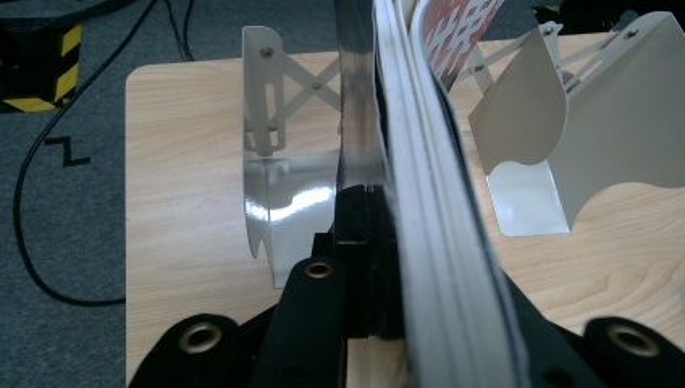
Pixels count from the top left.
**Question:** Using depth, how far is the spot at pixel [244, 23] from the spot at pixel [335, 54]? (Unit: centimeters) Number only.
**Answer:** 98.6

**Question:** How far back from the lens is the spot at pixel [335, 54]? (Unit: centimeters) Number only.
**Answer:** 42.8

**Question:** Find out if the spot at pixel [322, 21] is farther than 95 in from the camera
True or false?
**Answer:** False

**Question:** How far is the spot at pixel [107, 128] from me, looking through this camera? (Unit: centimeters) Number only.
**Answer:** 101.6

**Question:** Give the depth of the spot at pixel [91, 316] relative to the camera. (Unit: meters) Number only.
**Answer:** 0.834

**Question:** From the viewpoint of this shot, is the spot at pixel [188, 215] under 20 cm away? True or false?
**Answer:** False

